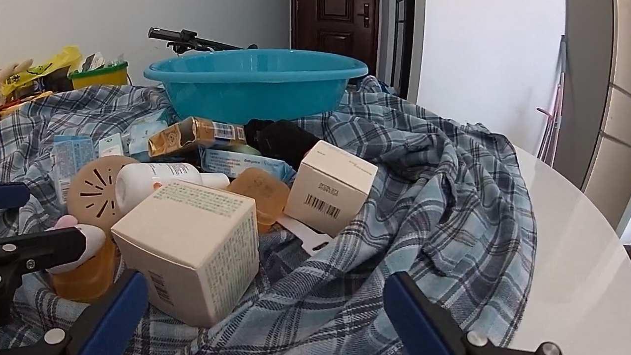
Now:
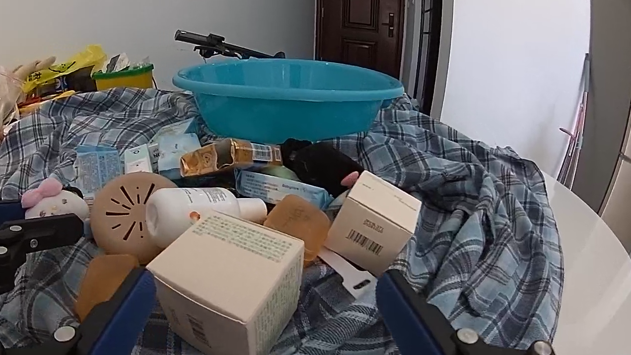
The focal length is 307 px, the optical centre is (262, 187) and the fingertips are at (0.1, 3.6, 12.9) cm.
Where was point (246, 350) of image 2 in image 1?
[203, 303]
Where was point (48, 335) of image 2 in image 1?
[28, 308]
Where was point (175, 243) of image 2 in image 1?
[136, 207]
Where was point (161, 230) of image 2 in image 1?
[128, 201]
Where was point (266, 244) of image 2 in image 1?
[219, 202]
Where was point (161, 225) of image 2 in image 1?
[128, 197]
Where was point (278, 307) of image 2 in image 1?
[233, 261]
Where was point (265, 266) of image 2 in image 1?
[217, 221]
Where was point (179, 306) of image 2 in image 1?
[140, 263]
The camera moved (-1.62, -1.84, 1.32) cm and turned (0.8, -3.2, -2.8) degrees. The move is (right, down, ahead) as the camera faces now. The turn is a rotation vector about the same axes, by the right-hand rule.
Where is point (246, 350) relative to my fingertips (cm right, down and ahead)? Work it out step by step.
Same point in image 1: (203, 303)
Lens distortion: too large to triangulate
Depth ≈ 12.6 cm
Right of the camera ≈ -0.7 cm
Down from the camera ≈ 7.5 cm
Offset = (right, down, depth) - fingertips = (-0.7, 7.5, 12.6) - (0.1, 3.6, 12.9) = (-0.8, 3.9, -0.3) cm
Between the fingers? no
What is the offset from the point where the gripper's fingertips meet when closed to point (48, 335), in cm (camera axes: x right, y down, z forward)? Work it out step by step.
Same point in image 1: (28, 308)
Lens distortion: too large to triangulate
Depth ≈ 13.6 cm
Right of the camera ≈ -13.0 cm
Down from the camera ≈ 9.0 cm
Offset = (right, down, depth) - fingertips = (-13.0, 9.0, 13.6) - (0.1, 3.6, 12.9) = (-13.1, 5.4, 0.7) cm
Between the fingers? no
